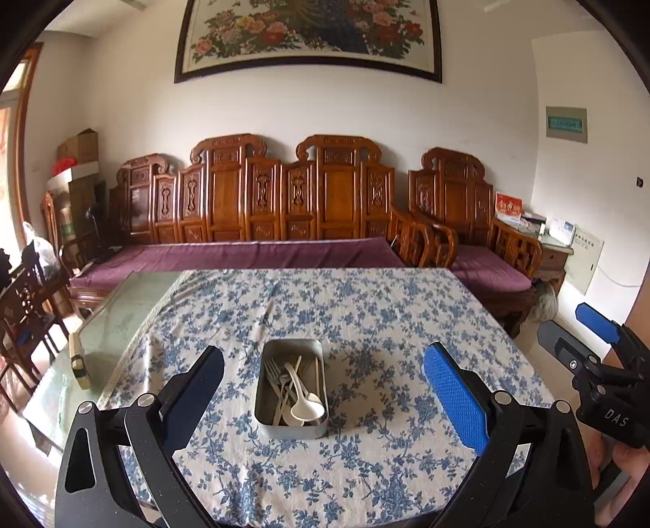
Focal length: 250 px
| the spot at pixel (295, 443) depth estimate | 0.35 meters. |
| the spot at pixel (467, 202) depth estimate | 1.49 meters. |
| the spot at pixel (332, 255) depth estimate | 1.31 meters. |
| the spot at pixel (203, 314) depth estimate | 0.65 meters. |
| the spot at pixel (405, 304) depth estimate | 0.73 meters. |
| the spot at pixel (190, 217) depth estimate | 1.44 meters. |
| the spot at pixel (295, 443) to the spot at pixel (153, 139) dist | 1.94 meters. |
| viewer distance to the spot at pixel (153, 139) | 1.27 meters. |
